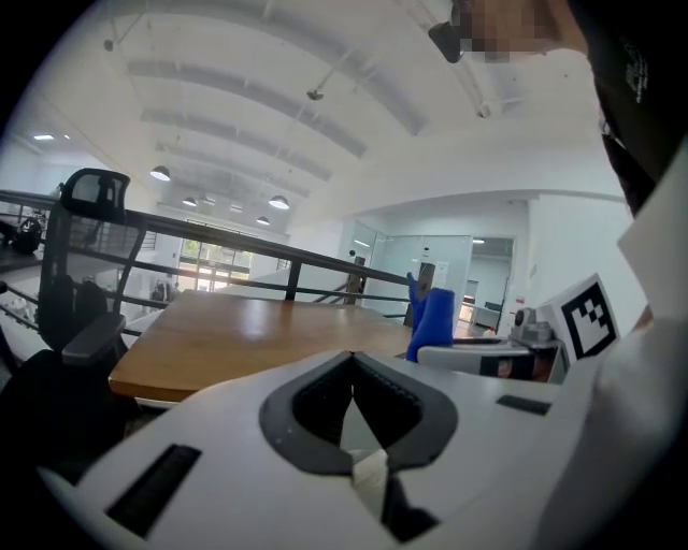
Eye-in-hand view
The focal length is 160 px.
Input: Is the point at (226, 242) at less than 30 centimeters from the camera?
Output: no
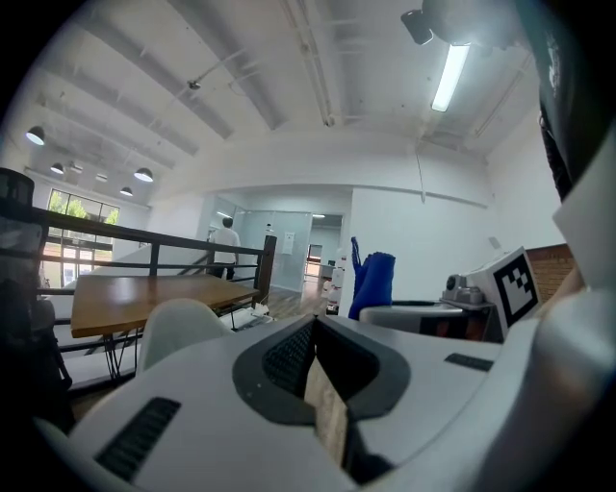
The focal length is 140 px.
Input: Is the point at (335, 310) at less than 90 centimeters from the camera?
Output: no
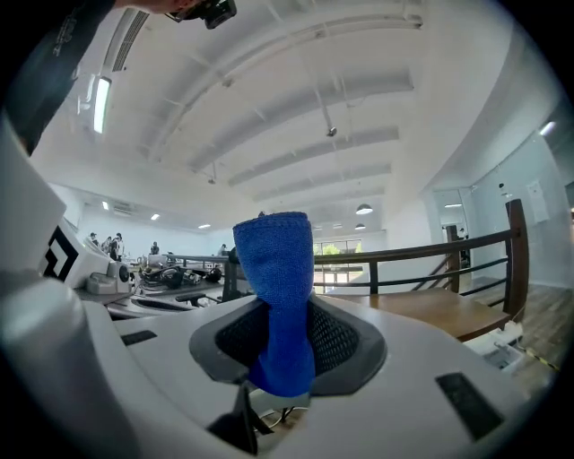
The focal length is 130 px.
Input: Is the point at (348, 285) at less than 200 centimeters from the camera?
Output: yes
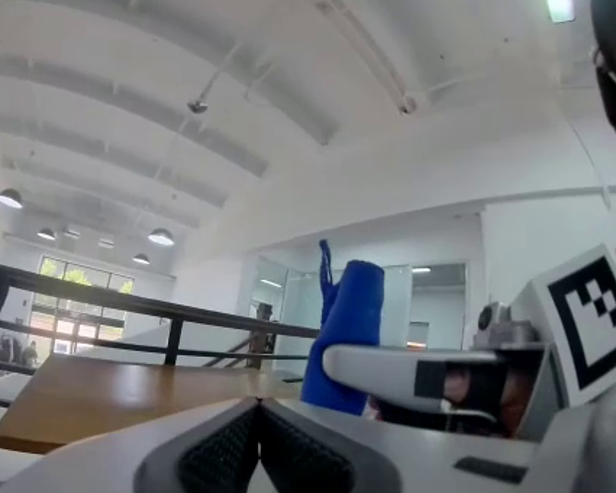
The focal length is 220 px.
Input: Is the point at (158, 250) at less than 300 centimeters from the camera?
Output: no
